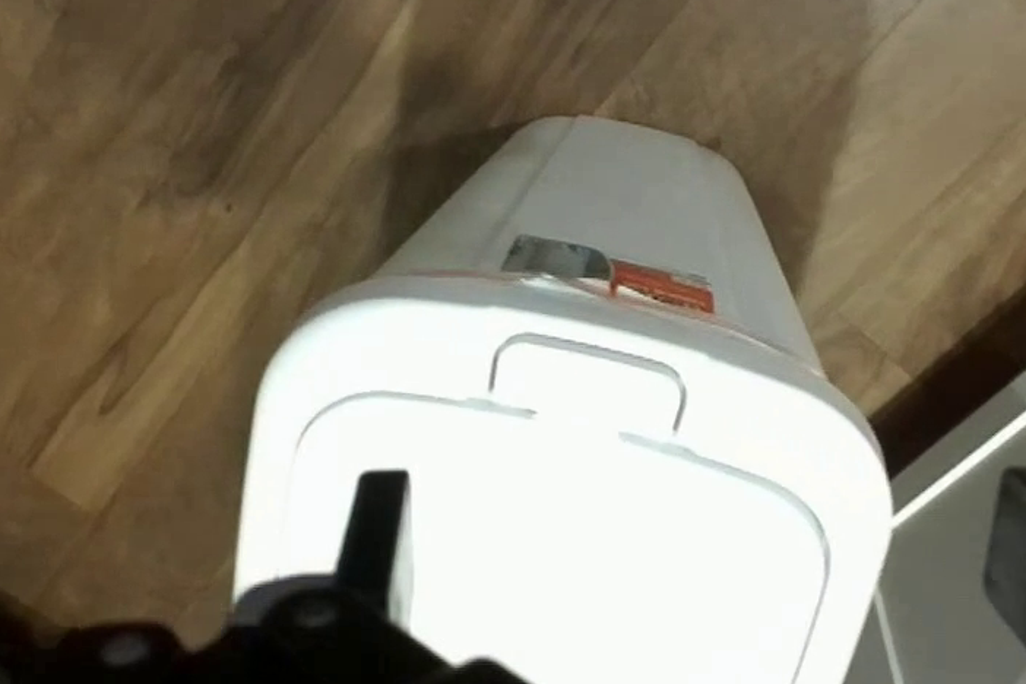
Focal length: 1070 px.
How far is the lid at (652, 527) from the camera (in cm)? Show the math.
True size: about 30.4 cm
Edge pixels: (266, 373), (864, 612)
Apparent size = sqrt((864 - 266)^2 + (612 - 373)^2) = 644 px
Depth = focal length * true size / apparent size = 1070 * 30.4 / 644 = 50.5 cm
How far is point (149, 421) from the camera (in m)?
1.250
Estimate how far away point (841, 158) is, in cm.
98.9
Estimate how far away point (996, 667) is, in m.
0.728
